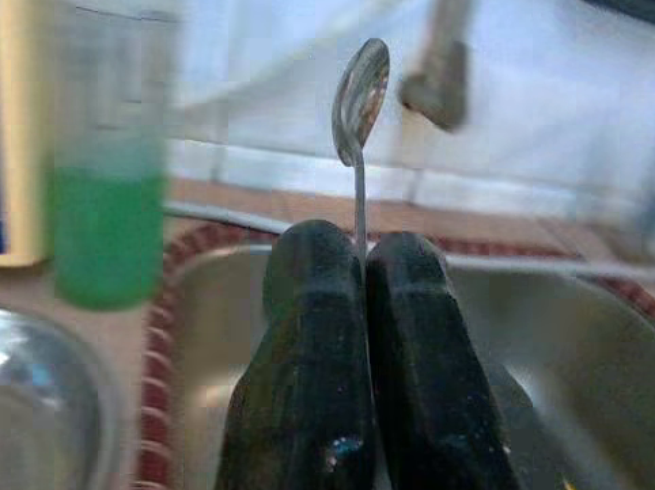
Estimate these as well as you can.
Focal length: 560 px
1. Measure how much further back point (124, 182) is relative to point (421, 245).
0.175 m
2. Estimate the distance that separates point (606, 303) and point (124, 182).
0.419 m
3. Tell me the distance from the viewpoint to point (559, 99).
0.519 m
4. Checking: how far is point (29, 78) from my camera right now?
0.239 m
5. Of the two, point (264, 15) and point (606, 303), which one is farther back?
point (606, 303)
6. What depth does the camera see point (79, 196) at?
0.265 m
7. What's the 3D distance point (29, 78) to point (559, 99)?
0.455 m
8. distance point (421, 245) and point (264, 15)
0.371 m
